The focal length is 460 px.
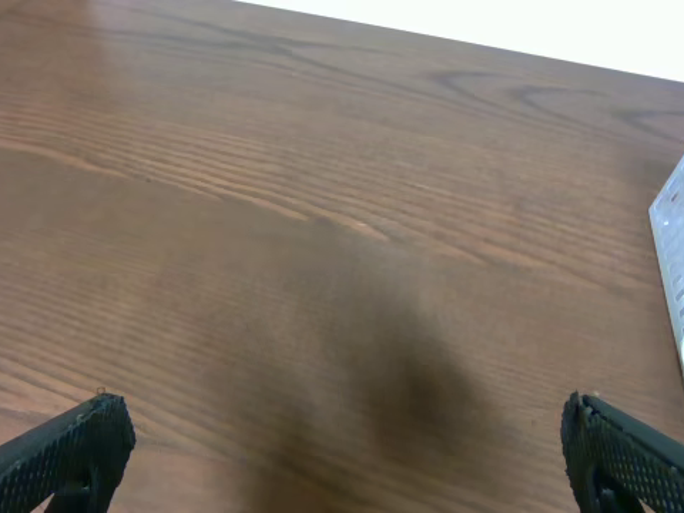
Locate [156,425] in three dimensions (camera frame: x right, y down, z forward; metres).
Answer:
(-0.102, 0.093, 0.253)

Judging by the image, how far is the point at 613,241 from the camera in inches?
14.24

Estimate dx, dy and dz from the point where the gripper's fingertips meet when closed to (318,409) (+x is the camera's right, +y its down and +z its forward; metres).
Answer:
(-0.012, 0.054, 0.169)

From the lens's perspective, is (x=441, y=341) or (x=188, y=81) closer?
(x=441, y=341)

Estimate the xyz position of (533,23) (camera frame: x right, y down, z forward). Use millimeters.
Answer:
(216, -262, 517)

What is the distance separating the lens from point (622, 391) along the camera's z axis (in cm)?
28.2

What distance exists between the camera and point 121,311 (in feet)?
0.975

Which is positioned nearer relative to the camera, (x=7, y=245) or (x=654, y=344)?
(x=654, y=344)

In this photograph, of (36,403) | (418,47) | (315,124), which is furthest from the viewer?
(418,47)

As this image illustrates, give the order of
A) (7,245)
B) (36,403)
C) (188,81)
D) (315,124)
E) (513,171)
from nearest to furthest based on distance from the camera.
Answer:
(36,403) → (7,245) → (513,171) → (315,124) → (188,81)

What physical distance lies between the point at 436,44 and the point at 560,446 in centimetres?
46.0

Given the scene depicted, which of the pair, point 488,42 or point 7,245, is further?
point 488,42

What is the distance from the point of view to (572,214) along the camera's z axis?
1.243ft

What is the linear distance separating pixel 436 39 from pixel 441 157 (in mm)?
224

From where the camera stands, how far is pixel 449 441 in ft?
0.843

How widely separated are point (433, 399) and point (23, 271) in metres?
0.284

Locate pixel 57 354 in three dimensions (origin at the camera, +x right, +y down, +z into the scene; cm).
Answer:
(-17.1, 5.9, 27.6)

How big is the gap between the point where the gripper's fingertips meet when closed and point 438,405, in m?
0.191

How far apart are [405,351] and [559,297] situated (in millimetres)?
122

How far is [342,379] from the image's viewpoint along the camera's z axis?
277 mm

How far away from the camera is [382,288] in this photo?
321 millimetres

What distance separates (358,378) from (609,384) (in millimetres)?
156

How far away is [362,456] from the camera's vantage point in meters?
0.249

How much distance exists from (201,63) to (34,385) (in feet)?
1.197

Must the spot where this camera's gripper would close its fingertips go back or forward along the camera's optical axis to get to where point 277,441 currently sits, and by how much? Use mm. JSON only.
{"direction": "forward", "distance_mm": 157}

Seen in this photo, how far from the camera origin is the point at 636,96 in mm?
500

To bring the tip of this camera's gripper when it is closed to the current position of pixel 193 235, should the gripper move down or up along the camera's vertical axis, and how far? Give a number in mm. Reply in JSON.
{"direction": "up", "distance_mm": 49}
